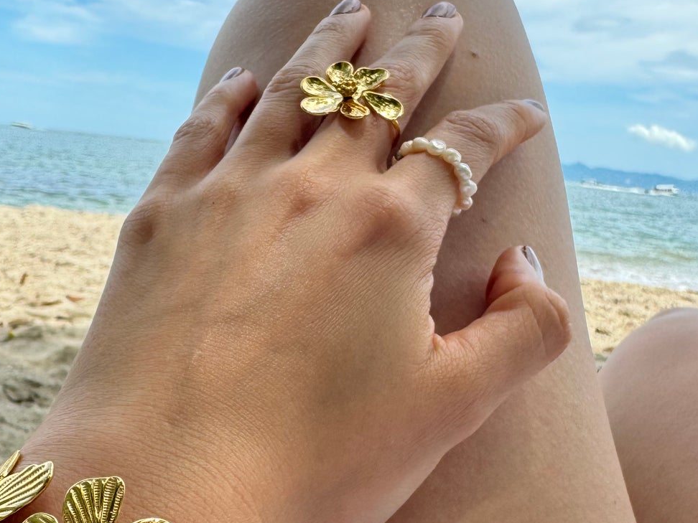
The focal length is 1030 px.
| the gold flower ring at 351,95 size along longest axis (centimeters) | 2.7 |
| the gold flower ring at 351,95 z distance from camera (centimeters) | 26.5 |
